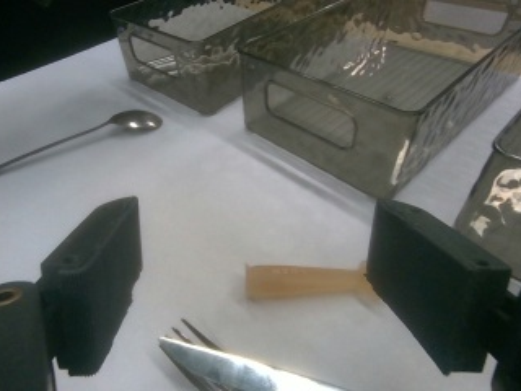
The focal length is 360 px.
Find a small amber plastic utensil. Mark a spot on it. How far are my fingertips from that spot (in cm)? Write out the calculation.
Where the fingertips would meet: at (250, 216), depth ≈ 11.2 cm
Small amber plastic utensil: at (277, 281), depth ≈ 20.3 cm
Ahead = object depth − fingertip depth = 20.3 − 11.2 = 9.1 cm
Right of the fingertips ≈ 2.3 cm
Down from the fingertips ≈ 4.2 cm
Distance = √(ahead² + right² + down²) = √(9.1² + 2.3² + 4.2²) = 10.3 cm
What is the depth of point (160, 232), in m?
0.259
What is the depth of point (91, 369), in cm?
7.0
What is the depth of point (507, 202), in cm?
18.4
